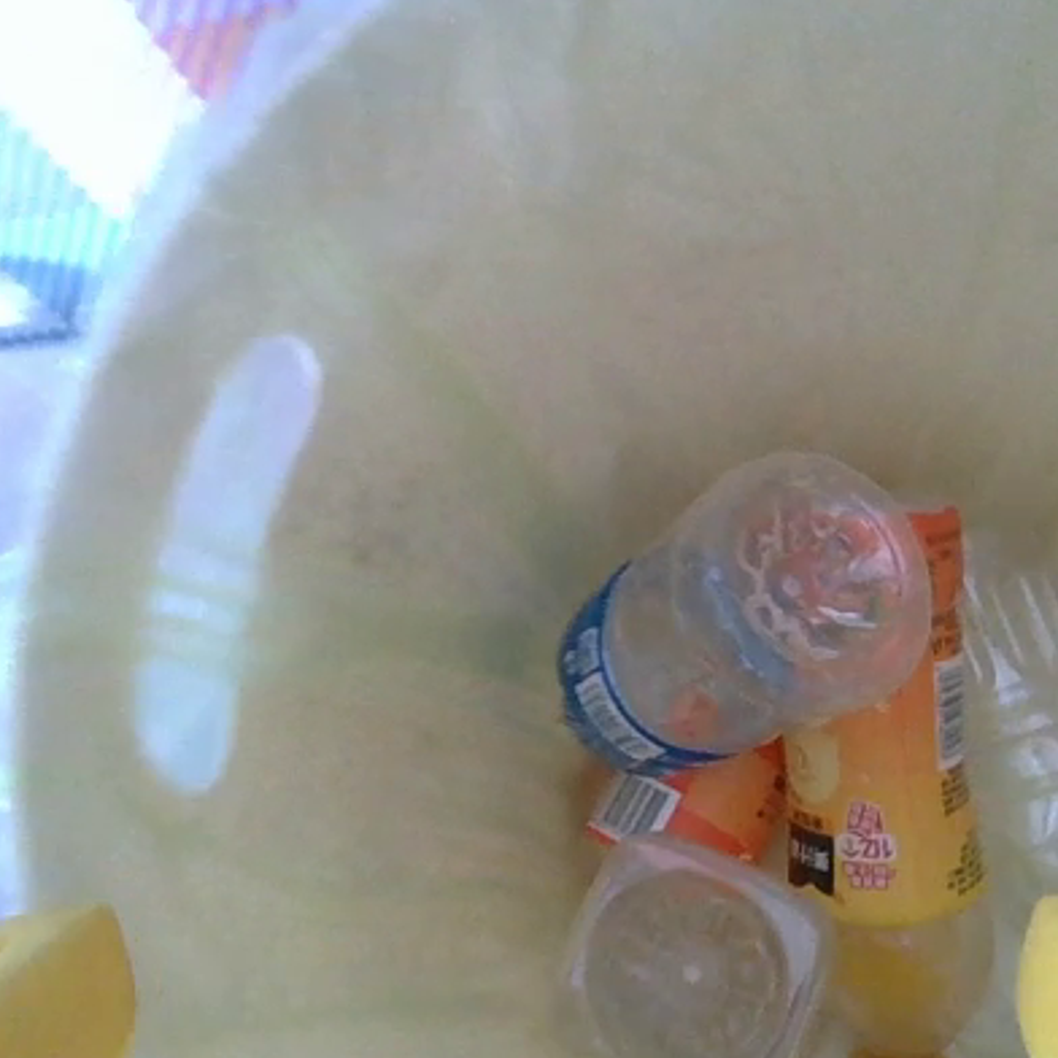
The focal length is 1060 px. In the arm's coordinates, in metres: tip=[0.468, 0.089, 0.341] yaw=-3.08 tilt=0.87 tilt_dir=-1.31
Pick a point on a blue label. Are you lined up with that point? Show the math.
Blue label: at (614, 700)
Where the gripper would land if it went straight down: (733, 973)
Offset right in the picture ≈ -0.031 m
Offset up in the picture ≈ 0.073 m
Picture right, in the arm's axes = (cos(yaw), sin(yaw)) = (cos(-3.08), sin(-3.08)) = (-0.998, -0.062)
Picture up, in the arm's axes = (-sin(yaw), cos(yaw)) = (0.062, -0.998)
Move = offset right × picture right + offset up × picture up = -0.031 × (-0.998, -0.062) + 0.073 × (0.062, -0.998) = (0.035, -0.071) m
Target = tip + move = (0.468, 0.089) + (0.035, -0.071) = (0.503, 0.018) m
Length of the move = √(0.035² + (-0.071)²) = 0.079 m
Lined up (within 0.02 m)? 0.079 ≥ 0.02, so no
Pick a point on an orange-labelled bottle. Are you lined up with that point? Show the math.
Orange-labelled bottle: at (883, 838)
Where the gripper would land if it went straight down: (733, 973)
Offset right in the picture ≈ 0.040 m
Offset up in the picture ≈ 0.039 m
Picture right, in the arm's axes = (cos(yaw), sin(yaw)) = (cos(-3.08), sin(-3.08)) = (-0.998, -0.062)
Picture up, in the arm's axes = (-sin(yaw), cos(yaw)) = (0.062, -0.998)
Move = offset right × picture right + offset up × picture up = 0.040 × (-0.998, -0.062) + 0.039 × (0.062, -0.998) = (-0.038, -0.041) m
Target = tip + move = (0.468, 0.089) + (-0.038, -0.041) = (0.430, 0.048) m
Length of the move = √((-0.038)² + (-0.041)²) = 0.056 m
Lined up (within 0.02 m)? 0.056 ≥ 0.02, so no
